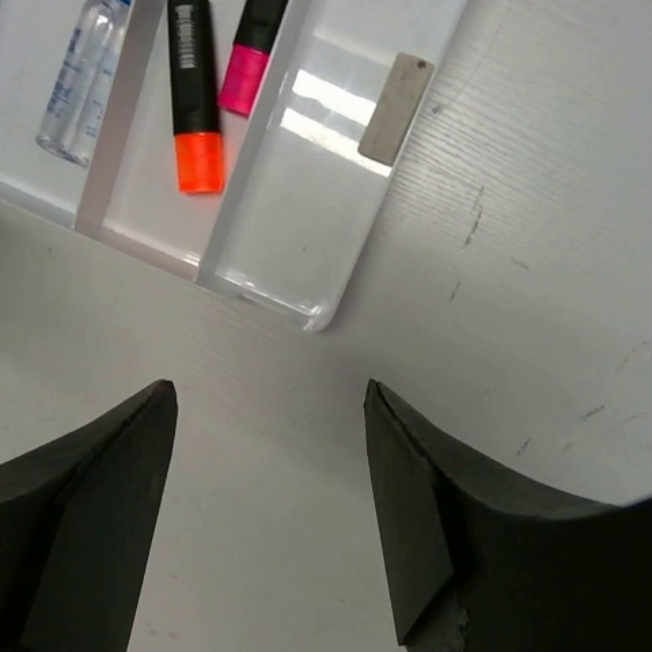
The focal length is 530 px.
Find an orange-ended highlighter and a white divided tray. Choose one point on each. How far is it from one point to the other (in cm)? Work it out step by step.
Orange-ended highlighter: pixel (200, 166), depth ≈ 30.3 cm
White divided tray: pixel (279, 243), depth ≈ 32.0 cm
Difference in the image plane ≈ 6.1 cm
Depth difference = 32.0 - 30.3 = 1.7 cm
Distance = √(difference in the image plane² + depth difference²) = √(6.1² + 1.7²) = 6.3 cm
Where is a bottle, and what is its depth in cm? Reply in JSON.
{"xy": [94, 30], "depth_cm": 28.9}
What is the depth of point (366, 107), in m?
0.293
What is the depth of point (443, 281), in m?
0.308
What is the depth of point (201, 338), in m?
0.347
